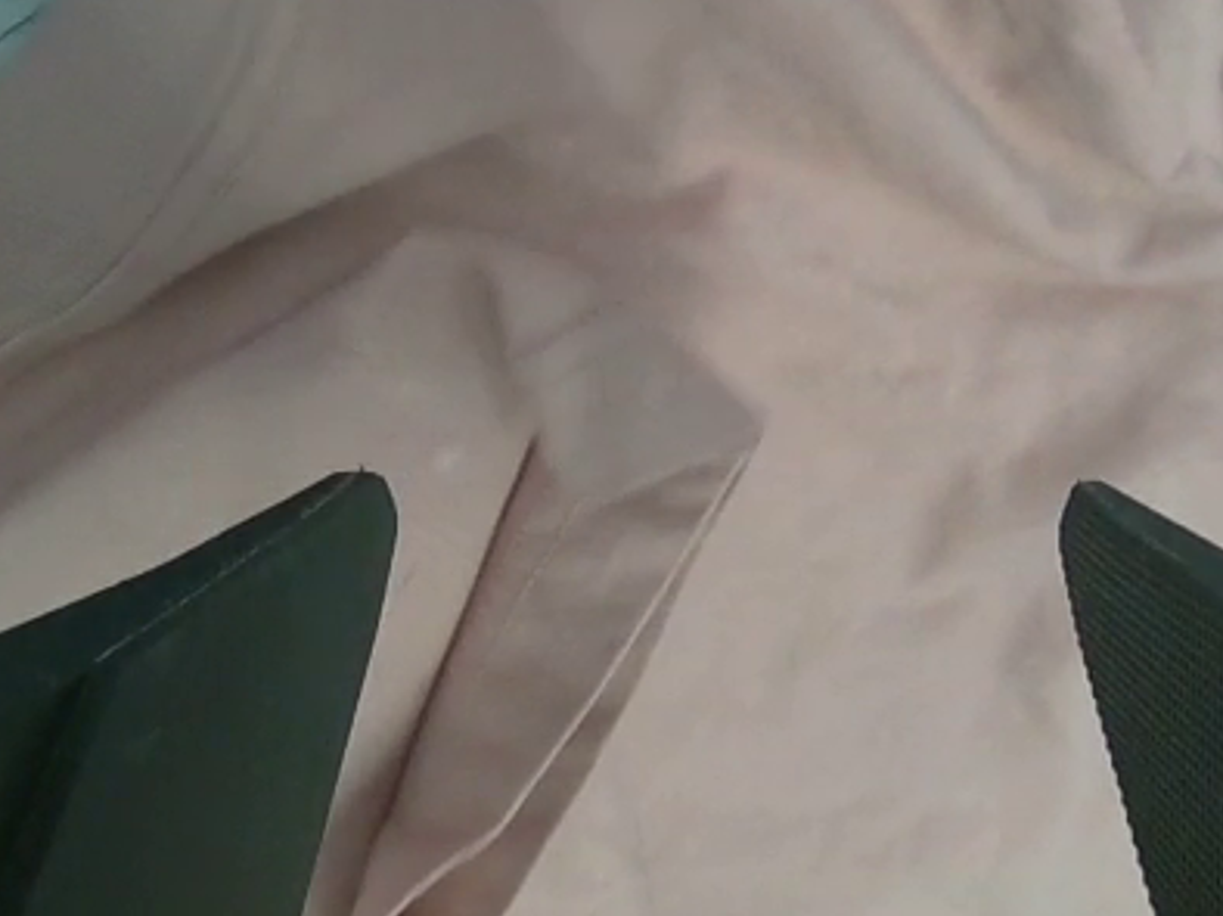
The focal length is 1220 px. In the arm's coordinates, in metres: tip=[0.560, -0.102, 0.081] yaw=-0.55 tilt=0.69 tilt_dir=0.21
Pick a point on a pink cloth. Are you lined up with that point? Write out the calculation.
Pink cloth: at (740, 131)
Spot straight below the gripper: (565, 374)
Offset right in the image ≈ 0.042 m
Offset up in the image ≈ 0.028 m
Image right, in the arm's axes = (cos(yaw), sin(yaw)) = (cos(-0.55), sin(-0.55)) = (0.853, -0.523)
Image up, in the arm's axes = (-sin(yaw), cos(yaw)) = (0.523, 0.853)
Move = offset right × image right + offset up × image up = 0.042 × (0.853, -0.523) + 0.028 × (0.523, 0.853) = (0.050, 0.002) m
Goal = tip + move = (0.560, -0.102) + (0.050, 0.002) = (0.610, -0.100) m
Distance to move = √(0.050² + 0.002²) = 0.050 m
Lined up (within 0.02 m)? 0.050 ≥ 0.02, so no
